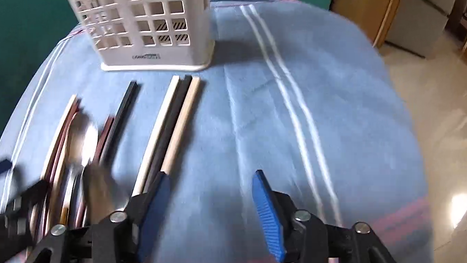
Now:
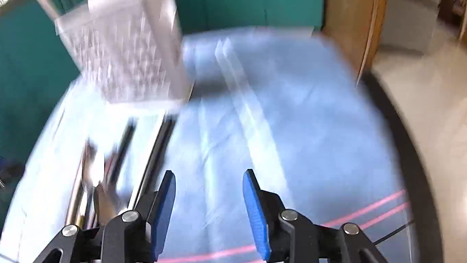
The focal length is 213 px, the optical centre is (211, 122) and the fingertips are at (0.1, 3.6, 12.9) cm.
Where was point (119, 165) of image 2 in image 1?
[117, 138]
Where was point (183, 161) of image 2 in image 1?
[201, 142]
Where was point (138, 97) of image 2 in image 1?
[147, 55]
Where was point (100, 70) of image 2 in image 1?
[100, 21]
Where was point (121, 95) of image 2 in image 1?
[124, 52]
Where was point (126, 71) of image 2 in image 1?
[135, 22]
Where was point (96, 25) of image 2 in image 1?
out of view
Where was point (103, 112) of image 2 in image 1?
[97, 73]
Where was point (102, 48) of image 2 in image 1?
out of view
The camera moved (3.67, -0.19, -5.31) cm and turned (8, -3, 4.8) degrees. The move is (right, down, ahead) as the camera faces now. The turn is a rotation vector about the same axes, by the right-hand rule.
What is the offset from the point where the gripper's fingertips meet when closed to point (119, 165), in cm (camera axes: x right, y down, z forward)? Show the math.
Match in image 1: (117, 138)
Lens distortion: too large to triangulate
Depth by eye ≈ 23.8 cm
Right of the camera ≈ -11.2 cm
Down from the camera ≈ 5.2 cm
Offset = (right, down, depth) − fingertips = (-11.2, 5.2, 23.8) − (0.1, 3.6, 12.9) = (-11.3, 1.6, 10.9) cm
Is that point where the fingertips would close? no
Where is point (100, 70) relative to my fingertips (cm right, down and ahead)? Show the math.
Match in image 1: (100, 21)
Lens distortion: too large to triangulate
Depth by eye ≈ 25.1 cm
Right of the camera ≈ -14.8 cm
Down from the camera ≈ -7.1 cm
Offset = (right, down, depth) − fingertips = (-14.8, -7.1, 25.1) − (0.1, 3.6, 12.9) = (-14.9, -10.7, 12.2) cm
Is that point where the fingertips would close? no
